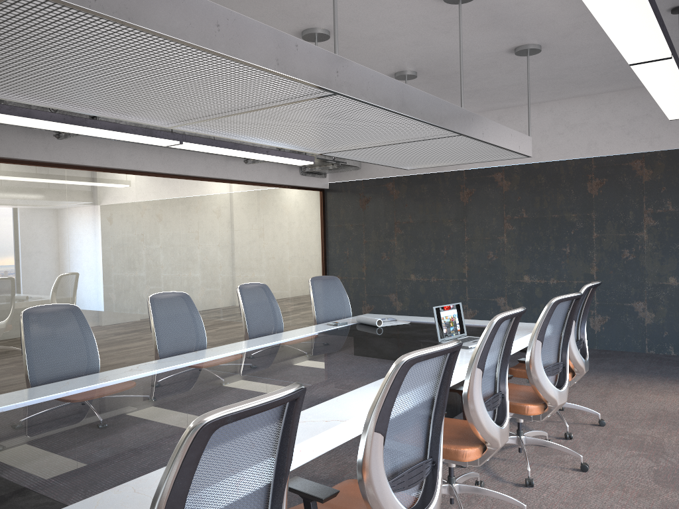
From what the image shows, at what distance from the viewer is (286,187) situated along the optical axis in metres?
9.39

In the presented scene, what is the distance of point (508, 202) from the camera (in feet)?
27.6

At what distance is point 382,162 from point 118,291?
347 centimetres

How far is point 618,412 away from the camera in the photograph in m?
5.02

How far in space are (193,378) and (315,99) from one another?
69.0 inches

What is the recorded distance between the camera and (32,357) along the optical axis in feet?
11.8

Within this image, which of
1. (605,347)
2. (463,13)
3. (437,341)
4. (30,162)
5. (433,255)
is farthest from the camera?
(433,255)

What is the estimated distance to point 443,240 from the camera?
9.00 metres

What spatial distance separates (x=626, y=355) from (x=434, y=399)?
5985 mm

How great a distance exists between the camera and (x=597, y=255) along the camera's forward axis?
7.75 metres

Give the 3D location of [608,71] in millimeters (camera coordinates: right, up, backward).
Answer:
(3029, 2058, -6625)

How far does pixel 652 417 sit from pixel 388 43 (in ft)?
13.0

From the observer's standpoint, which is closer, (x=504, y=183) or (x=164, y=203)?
(x=164, y=203)

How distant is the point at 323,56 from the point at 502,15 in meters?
2.59

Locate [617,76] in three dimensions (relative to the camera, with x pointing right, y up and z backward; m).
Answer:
(3.23, 2.07, -6.83)

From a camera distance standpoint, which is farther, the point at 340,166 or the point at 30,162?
the point at 340,166

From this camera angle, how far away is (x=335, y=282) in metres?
6.24

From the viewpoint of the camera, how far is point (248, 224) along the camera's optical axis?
873cm

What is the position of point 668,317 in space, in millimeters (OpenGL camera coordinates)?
(4082, -787, -7306)

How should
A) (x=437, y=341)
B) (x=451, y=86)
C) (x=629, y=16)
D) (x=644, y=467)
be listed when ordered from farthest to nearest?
(x=451, y=86) > (x=437, y=341) > (x=644, y=467) > (x=629, y=16)

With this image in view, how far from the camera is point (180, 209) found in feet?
25.2

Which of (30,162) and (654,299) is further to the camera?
(654,299)

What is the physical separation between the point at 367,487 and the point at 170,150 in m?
6.22
